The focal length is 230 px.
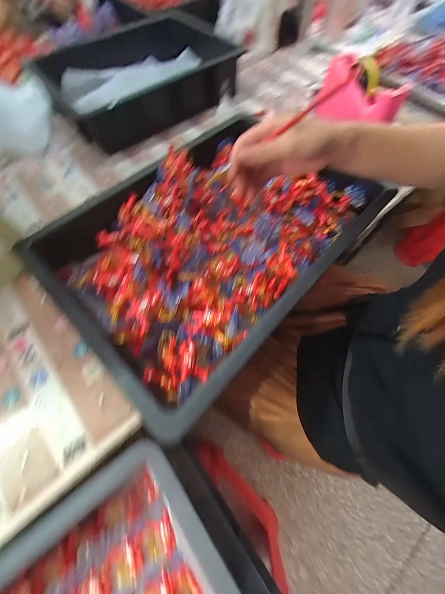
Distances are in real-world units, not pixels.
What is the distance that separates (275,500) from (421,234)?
135.9 cm

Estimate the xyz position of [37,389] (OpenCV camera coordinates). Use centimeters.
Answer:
(-24.1, 12.0, 29.7)

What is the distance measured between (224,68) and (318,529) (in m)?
1.431

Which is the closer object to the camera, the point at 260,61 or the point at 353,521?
the point at 260,61

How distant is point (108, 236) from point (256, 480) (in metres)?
0.968

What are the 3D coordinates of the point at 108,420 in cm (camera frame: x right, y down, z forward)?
(-13.9, 15.1, 27.8)

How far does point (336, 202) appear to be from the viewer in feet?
1.252

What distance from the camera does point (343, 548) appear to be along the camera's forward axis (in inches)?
31.04

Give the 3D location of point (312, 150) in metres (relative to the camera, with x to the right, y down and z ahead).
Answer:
(0.096, -0.156, 0.242)

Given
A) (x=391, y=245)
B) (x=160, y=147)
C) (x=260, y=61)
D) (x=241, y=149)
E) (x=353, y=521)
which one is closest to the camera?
(x=241, y=149)

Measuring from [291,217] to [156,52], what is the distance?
0.717 meters

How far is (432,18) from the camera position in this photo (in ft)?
2.910

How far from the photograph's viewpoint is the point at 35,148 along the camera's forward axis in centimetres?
57.4

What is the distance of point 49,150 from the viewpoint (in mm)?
535

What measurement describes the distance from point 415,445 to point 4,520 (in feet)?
1.414

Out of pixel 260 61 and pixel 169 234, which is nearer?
pixel 169 234

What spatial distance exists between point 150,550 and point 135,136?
752mm

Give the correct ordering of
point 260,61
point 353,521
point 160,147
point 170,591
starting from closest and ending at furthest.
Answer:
point 170,591 < point 160,147 < point 260,61 < point 353,521

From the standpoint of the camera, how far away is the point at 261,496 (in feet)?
2.680

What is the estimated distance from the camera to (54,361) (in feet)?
1.029

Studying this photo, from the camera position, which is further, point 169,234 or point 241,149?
point 169,234

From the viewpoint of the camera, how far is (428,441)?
222 mm

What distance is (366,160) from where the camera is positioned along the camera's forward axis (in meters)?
0.269
